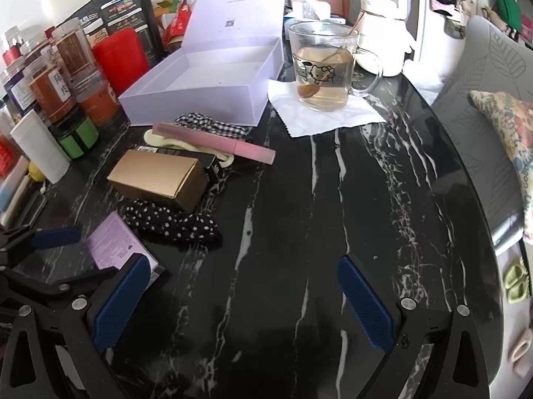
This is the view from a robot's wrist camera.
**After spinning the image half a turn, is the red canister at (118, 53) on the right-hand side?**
yes

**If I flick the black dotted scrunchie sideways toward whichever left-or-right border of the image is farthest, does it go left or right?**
right

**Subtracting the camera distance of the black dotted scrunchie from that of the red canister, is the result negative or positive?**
positive

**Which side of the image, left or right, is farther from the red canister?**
right

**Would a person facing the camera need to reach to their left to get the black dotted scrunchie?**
no

